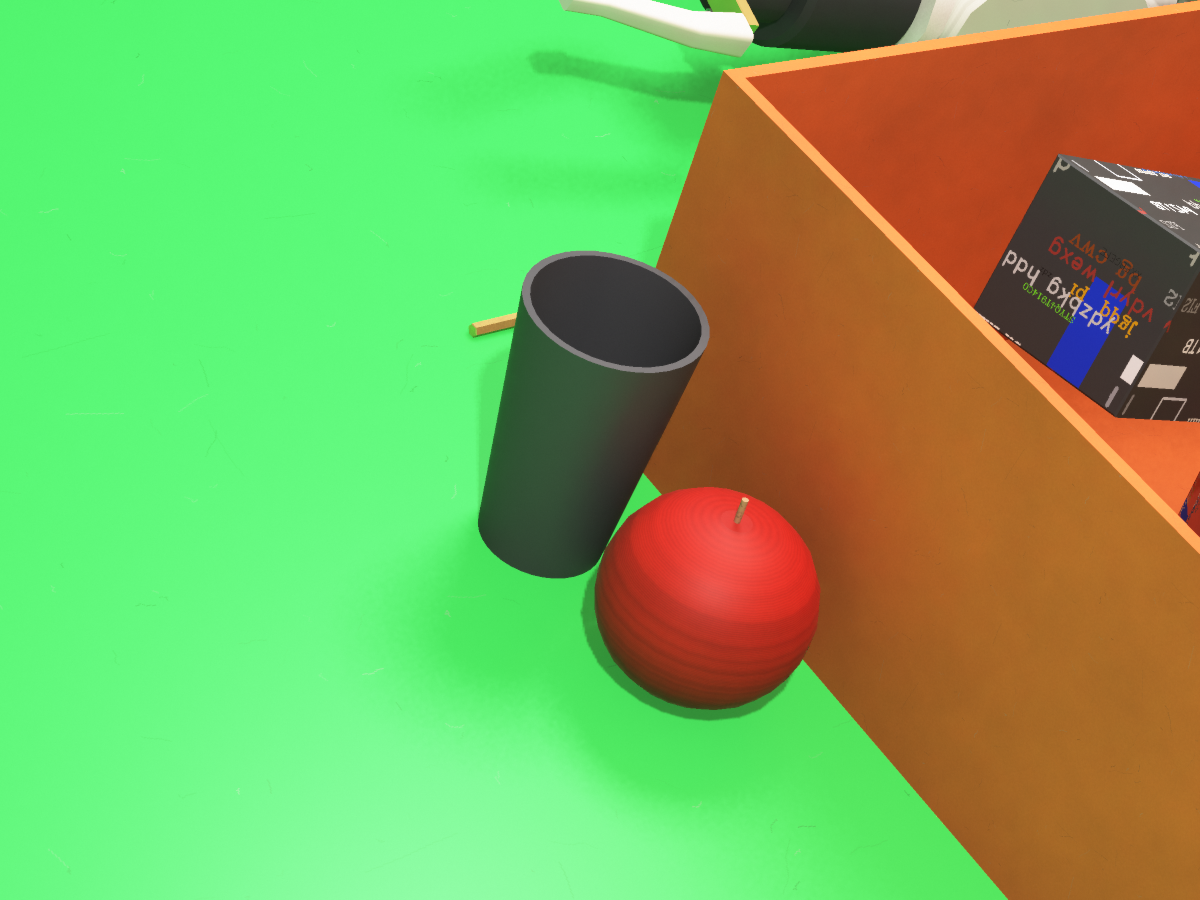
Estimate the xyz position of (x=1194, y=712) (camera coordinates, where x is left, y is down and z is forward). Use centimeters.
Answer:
(-19.1, 8.4, 103.1)

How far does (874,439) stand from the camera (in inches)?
44.68

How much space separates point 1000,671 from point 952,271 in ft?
0.882

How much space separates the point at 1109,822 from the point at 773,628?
133 mm

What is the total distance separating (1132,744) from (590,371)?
22.6 centimetres

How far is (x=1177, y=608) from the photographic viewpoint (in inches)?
40.49

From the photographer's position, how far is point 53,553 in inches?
44.42

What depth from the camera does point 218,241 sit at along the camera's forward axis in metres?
1.294

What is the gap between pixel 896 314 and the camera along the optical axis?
3.652 ft

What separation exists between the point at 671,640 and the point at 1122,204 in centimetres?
21.7

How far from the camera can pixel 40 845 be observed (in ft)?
3.356

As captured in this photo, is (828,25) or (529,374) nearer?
(529,374)

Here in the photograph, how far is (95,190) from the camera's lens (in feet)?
4.260

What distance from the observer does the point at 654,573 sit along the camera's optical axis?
3.647ft

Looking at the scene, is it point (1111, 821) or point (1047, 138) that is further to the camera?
point (1047, 138)

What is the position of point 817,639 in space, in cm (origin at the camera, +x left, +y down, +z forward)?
(-8.0, 7.0, 118.2)

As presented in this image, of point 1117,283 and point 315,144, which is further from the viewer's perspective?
point 315,144
